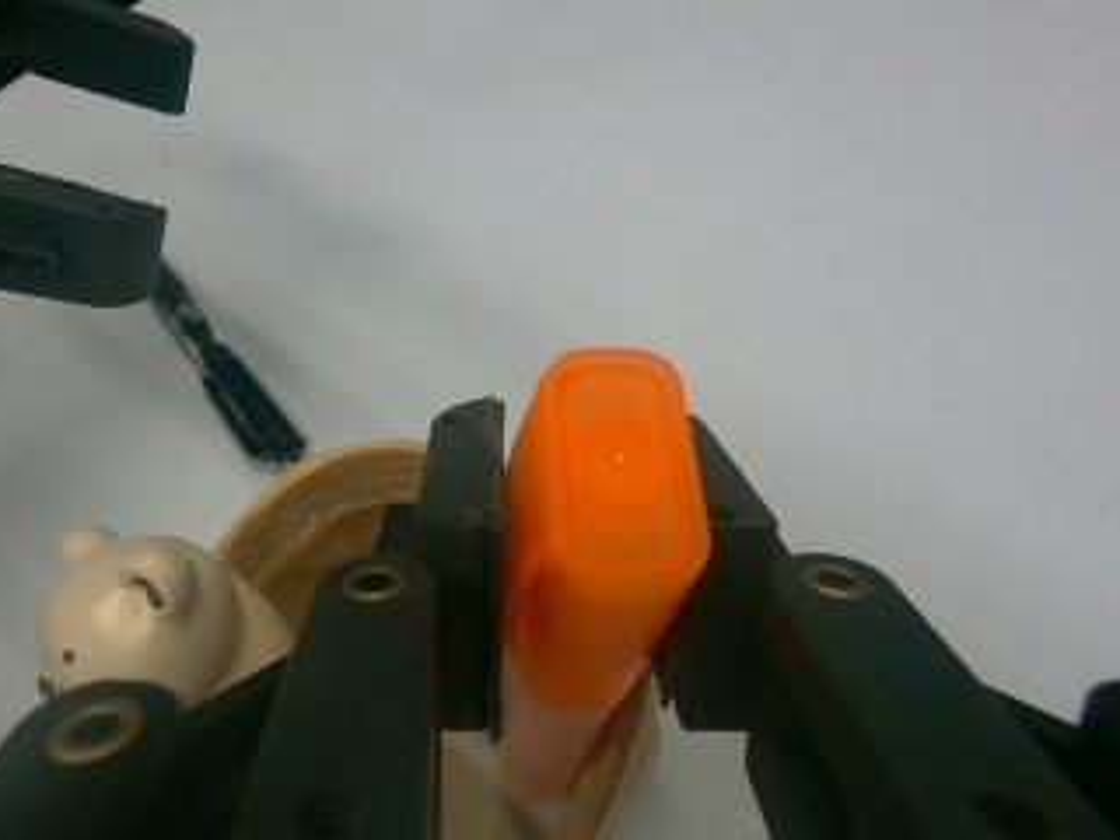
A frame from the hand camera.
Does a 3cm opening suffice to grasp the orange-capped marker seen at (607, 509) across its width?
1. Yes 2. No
1. Yes
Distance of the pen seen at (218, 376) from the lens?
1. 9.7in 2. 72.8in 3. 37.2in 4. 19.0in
1. 9.7in
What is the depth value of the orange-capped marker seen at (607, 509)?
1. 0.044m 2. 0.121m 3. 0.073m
3. 0.073m
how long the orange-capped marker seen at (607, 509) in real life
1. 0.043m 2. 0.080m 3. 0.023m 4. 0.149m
1. 0.043m
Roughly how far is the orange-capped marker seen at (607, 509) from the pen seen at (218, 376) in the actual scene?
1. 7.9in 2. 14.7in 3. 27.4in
1. 7.9in
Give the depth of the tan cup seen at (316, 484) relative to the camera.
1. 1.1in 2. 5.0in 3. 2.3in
2. 5.0in
